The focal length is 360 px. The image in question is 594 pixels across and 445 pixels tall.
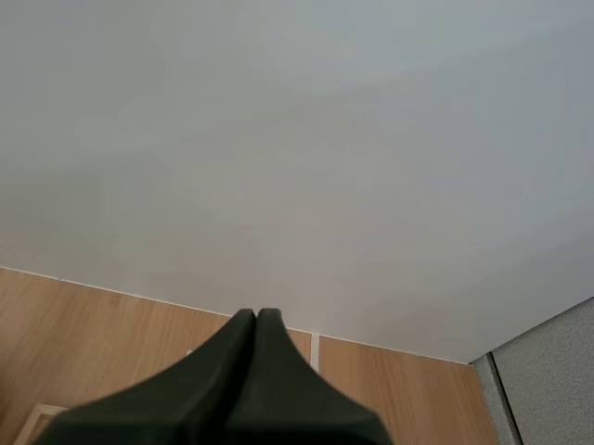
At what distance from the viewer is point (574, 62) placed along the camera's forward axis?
0.720ft

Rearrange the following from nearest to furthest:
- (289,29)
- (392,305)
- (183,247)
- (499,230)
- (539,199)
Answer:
(289,29) < (539,199) < (499,230) < (183,247) < (392,305)

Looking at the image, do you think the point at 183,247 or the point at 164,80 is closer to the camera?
the point at 164,80

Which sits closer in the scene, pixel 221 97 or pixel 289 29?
pixel 289 29

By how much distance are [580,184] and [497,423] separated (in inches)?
15.29

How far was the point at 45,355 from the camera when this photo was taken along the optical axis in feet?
1.316

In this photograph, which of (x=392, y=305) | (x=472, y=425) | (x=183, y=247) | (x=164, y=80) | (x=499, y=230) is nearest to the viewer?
(x=164, y=80)

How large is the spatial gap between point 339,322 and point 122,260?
11.43 inches

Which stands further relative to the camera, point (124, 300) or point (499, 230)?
point (124, 300)

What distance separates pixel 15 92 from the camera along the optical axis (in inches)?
10.43

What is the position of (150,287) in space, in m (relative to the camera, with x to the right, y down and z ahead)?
(-0.193, 0.080, 0.465)

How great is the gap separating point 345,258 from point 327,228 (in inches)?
2.04

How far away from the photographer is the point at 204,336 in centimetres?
47.3

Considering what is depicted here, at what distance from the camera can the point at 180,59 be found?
23.8cm

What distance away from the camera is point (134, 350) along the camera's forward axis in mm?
434

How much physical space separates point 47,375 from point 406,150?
43.6 cm

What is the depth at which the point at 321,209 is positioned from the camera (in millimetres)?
336

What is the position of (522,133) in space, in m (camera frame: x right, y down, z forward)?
(0.162, -0.068, 0.259)

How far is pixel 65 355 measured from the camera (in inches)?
16.04

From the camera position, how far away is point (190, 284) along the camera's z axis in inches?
17.75

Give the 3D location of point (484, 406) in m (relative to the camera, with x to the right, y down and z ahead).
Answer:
(0.275, 0.270, 0.531)

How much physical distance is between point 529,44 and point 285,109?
0.518ft

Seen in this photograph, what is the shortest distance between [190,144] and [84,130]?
0.281ft
